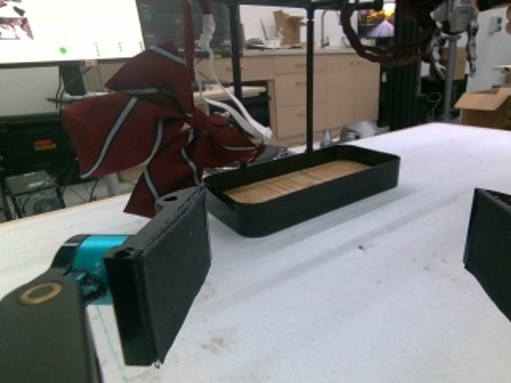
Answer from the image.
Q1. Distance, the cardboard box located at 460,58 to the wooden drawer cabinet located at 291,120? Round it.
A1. Roughly 198 cm.

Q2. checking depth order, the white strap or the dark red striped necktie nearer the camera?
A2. The dark red striped necktie.

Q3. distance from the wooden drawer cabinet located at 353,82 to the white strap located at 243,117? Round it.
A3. Roughly 341 cm.

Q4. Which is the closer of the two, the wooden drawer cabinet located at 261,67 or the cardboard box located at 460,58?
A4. The wooden drawer cabinet.

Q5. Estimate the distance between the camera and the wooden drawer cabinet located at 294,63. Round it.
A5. Roughly 304 cm.

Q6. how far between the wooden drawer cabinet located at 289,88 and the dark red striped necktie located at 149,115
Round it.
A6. Roughly 297 cm.

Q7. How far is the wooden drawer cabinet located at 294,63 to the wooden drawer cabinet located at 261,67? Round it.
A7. Roughly 34 cm.

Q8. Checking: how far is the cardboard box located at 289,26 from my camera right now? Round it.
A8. Roughly 323 cm.

